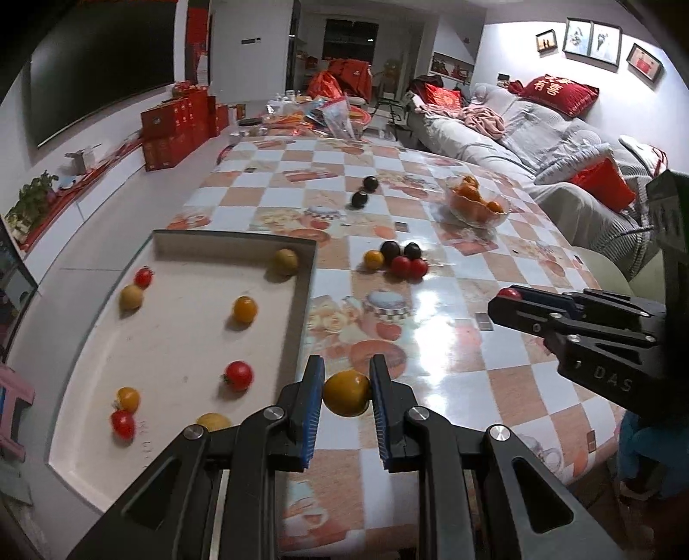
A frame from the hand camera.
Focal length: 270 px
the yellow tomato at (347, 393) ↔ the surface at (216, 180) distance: 46.3 centimeters
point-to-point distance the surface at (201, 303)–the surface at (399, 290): 20.7 centimeters
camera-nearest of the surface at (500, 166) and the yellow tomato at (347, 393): the yellow tomato at (347, 393)
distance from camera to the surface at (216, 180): 41.3 centimeters
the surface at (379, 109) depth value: 239.1 centimeters
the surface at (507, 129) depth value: 152.9 centimeters
